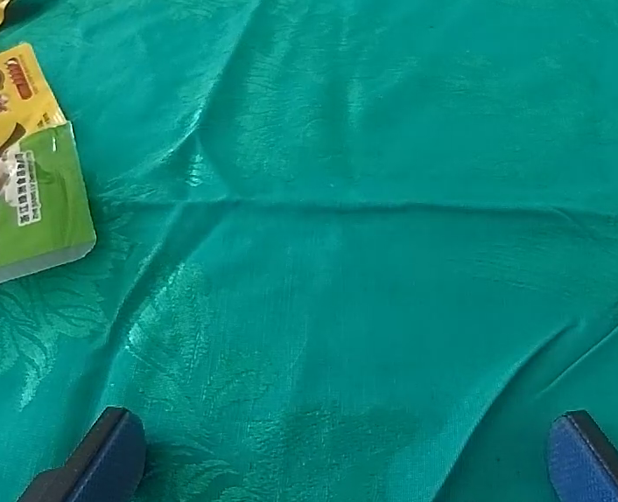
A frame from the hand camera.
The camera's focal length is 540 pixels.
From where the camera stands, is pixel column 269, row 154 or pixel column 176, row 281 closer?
Pixel column 176, row 281.
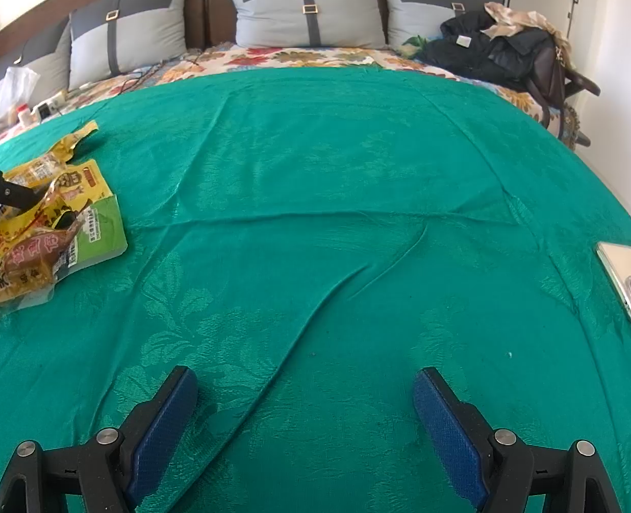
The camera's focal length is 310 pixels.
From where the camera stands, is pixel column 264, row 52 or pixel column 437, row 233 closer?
Pixel column 437, row 233.
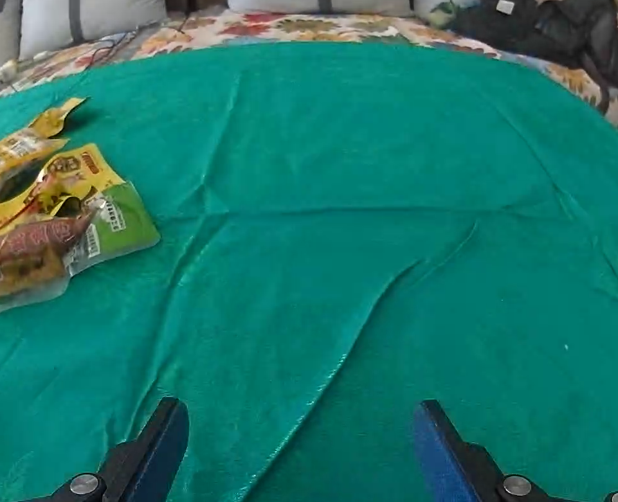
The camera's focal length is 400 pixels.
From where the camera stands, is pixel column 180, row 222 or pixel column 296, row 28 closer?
Pixel column 180, row 222.
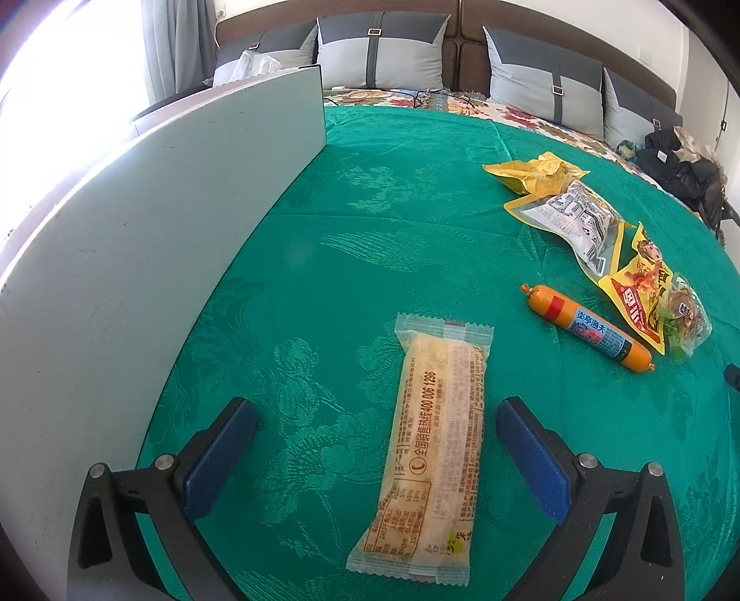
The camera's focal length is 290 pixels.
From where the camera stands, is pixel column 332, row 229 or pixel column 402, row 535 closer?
Pixel column 402, row 535.
